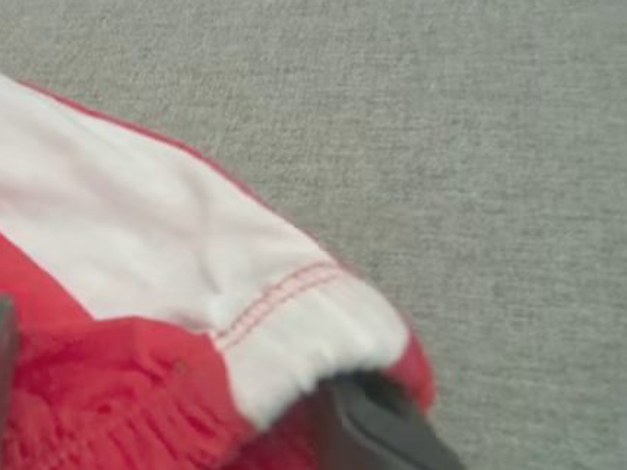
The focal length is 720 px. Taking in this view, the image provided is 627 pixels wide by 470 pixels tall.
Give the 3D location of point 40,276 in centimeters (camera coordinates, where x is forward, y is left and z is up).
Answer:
(13.5, 5.3, -0.8)

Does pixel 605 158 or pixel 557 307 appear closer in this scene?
pixel 557 307

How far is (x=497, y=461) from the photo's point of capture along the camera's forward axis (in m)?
0.118

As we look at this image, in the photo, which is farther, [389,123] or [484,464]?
[389,123]

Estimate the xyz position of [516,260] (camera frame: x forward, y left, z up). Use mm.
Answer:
(145, -36, -5)

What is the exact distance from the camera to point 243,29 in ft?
0.674

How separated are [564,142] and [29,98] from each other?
0.117 m

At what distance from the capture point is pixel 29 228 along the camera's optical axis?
0.145 meters

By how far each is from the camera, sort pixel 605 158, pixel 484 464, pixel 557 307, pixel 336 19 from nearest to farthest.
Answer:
pixel 484 464
pixel 557 307
pixel 605 158
pixel 336 19

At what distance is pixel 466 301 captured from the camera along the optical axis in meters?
0.139

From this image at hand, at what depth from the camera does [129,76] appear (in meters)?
0.191

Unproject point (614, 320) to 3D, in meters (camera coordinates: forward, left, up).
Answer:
(0.136, -0.049, -0.015)

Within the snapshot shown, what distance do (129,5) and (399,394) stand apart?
6.74 inches

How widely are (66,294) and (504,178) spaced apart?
3.58 inches

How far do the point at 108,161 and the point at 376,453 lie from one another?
9.1 cm

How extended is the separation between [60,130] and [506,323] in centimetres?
9.8

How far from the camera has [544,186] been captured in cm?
15.8

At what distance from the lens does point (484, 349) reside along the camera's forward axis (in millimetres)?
132

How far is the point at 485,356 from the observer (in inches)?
5.15

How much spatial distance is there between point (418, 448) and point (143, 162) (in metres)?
0.088

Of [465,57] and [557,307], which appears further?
[465,57]

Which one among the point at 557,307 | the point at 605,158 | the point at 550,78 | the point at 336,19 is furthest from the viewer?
the point at 336,19

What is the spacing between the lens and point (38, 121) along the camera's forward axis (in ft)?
0.517
